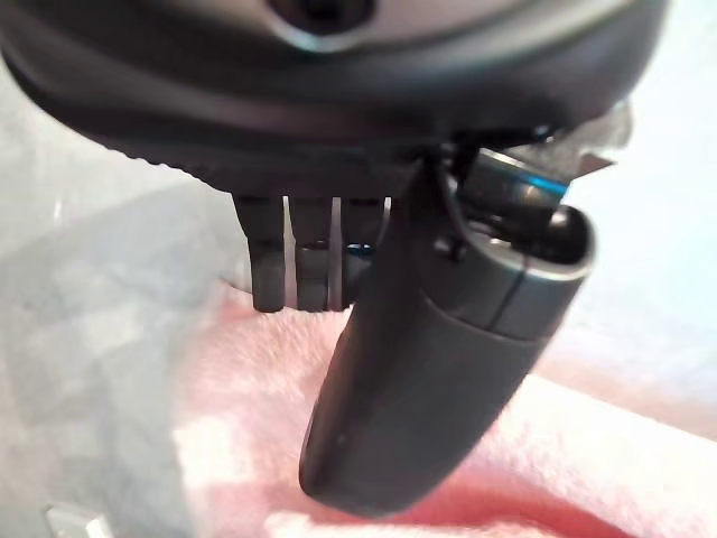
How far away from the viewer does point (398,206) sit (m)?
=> 0.063
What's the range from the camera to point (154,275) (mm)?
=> 262
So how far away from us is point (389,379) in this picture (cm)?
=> 6.4
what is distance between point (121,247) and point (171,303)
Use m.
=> 0.063
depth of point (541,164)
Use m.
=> 0.050
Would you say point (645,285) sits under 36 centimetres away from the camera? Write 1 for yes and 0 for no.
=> 1
